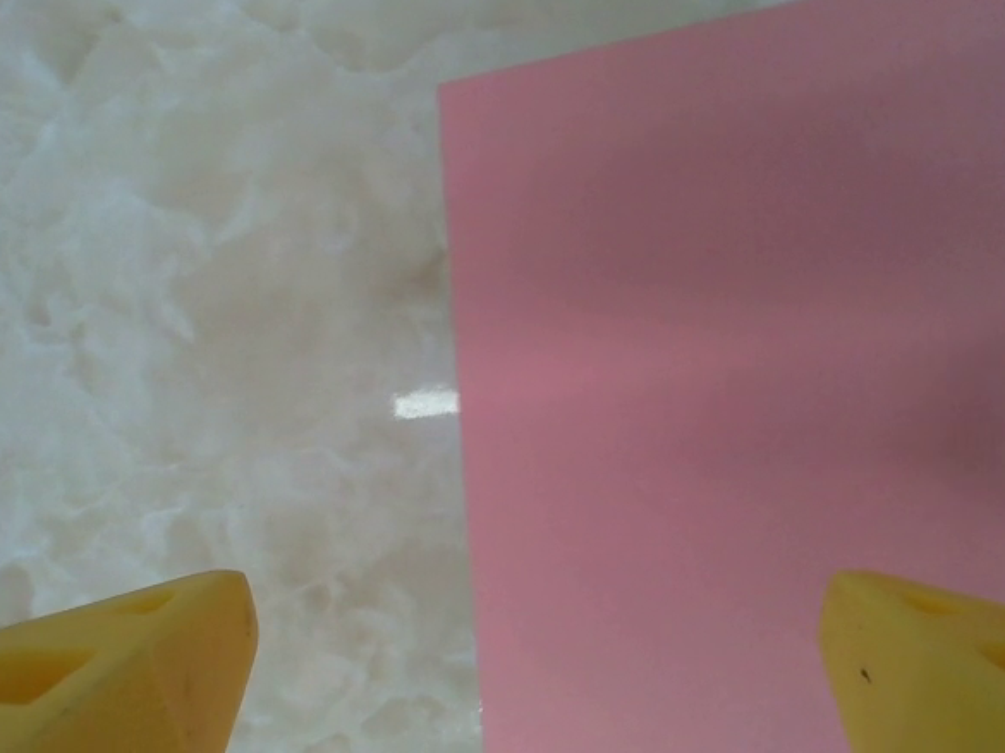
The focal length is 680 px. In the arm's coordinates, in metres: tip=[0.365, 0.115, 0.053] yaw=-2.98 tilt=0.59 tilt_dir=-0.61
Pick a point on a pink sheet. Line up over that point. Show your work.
Pink sheet: at (768, 250)
Where the gripper would land: (633, 517)
Error right in the picture ≈ 0.024 m
Error up in the picture ≈ 0.051 m
Picture right, in the arm's axes = (cos(yaw), sin(yaw)) = (cos(-2.98), sin(-2.98)) = (-0.987, -0.161)
Picture up, in the arm's axes = (-sin(yaw), cos(yaw)) = (0.161, -0.987)
Move = error right · picture right + error up · picture up = 0.024 · (-0.987, -0.161) + 0.051 · (0.161, -0.987) = (-0.015, -0.054) m
New position = tip + move = (0.365, 0.115) + (-0.015, -0.054) = (0.350, 0.061) m
Length of the move = √((-0.015)² + (-0.054)²) = 0.056 m
Lined up before the move (within 0.02 m)? 0.056 ≥ 0.02, so no
